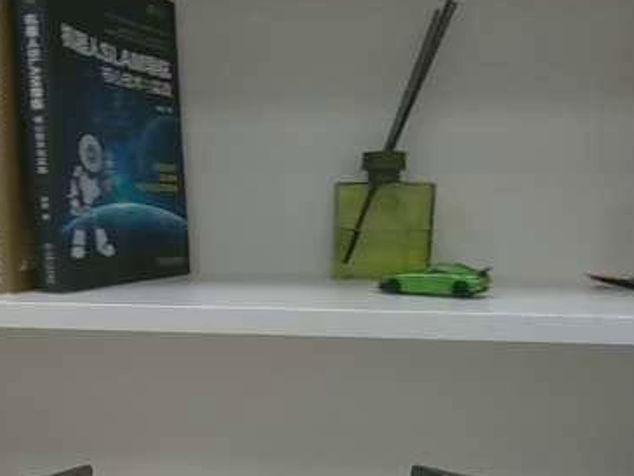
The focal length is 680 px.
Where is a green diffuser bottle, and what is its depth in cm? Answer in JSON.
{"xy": [383, 212], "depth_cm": 61.6}
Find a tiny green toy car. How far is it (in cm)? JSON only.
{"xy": [445, 278], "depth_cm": 49.4}
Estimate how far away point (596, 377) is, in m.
0.65
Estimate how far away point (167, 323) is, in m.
0.45
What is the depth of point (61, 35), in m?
0.50
